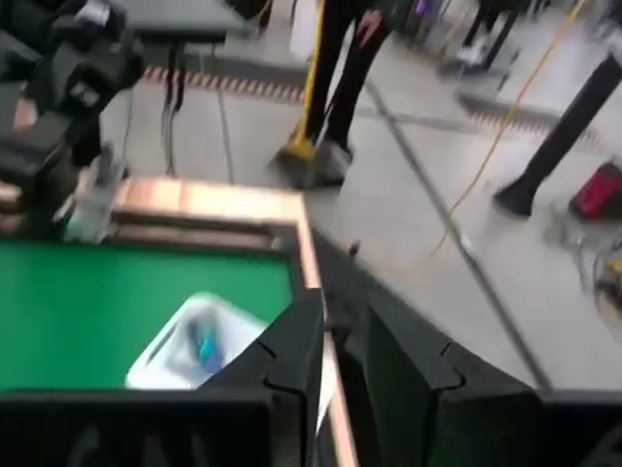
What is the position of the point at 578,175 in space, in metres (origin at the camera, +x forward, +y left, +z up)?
(3.365, -2.112, 0.456)

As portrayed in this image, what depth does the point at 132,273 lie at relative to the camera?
1.972 feet

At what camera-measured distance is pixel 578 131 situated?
92.62 inches

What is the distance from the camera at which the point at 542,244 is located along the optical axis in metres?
2.527

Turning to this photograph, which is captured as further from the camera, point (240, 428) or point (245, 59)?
point (245, 59)

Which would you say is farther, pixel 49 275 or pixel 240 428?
pixel 49 275

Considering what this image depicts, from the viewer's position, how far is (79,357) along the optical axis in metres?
0.492

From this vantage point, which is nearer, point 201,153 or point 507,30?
point 201,153

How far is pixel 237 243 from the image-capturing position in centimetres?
68.0

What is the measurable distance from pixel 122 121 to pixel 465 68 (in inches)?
142.31

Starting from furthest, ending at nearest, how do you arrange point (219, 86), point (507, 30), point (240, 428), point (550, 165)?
point (507, 30) → point (219, 86) → point (550, 165) → point (240, 428)

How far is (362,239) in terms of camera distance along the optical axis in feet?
6.948

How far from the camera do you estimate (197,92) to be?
2722mm

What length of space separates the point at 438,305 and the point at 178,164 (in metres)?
1.461

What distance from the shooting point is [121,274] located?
593 millimetres

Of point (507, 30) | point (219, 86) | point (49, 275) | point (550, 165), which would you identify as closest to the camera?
point (49, 275)

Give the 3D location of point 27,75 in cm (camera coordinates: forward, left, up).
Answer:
(36.4, 25.3, 14.1)

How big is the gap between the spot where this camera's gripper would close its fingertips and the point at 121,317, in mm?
515

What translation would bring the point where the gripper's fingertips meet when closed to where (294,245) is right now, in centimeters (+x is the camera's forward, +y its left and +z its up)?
(59.1, 3.5, -0.1)

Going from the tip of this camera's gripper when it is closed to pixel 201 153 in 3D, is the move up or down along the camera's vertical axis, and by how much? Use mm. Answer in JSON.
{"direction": "up", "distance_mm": 452}

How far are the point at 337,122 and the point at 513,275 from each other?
48.74 inches

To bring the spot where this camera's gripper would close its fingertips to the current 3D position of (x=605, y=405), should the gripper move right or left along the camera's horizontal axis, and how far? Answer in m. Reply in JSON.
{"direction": "right", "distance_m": 0.018}

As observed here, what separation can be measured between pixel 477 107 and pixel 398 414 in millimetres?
4248

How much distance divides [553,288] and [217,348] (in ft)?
7.355

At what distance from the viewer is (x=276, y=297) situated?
64.1 centimetres

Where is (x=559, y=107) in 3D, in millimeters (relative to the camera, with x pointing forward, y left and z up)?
(4043, -2356, 1202)

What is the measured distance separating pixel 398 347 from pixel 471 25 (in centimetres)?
504.8
